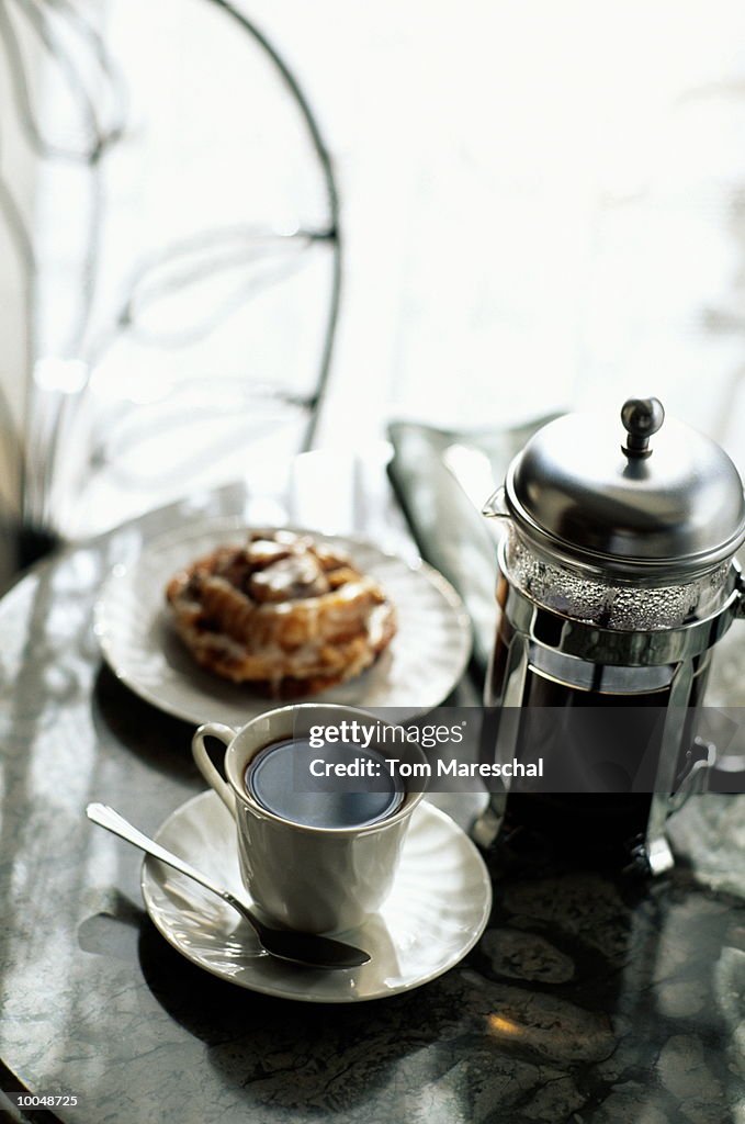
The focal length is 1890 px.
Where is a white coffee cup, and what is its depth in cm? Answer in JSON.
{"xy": [305, 851], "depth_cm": 76.8}
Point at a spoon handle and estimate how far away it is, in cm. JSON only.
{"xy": [151, 847], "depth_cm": 81.7}
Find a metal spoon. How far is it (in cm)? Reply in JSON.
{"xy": [266, 934], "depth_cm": 79.3}
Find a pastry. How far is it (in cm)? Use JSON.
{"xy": [280, 614], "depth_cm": 95.0}
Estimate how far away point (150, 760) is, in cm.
90.7
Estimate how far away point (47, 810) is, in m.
0.872
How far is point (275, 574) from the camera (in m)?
0.976
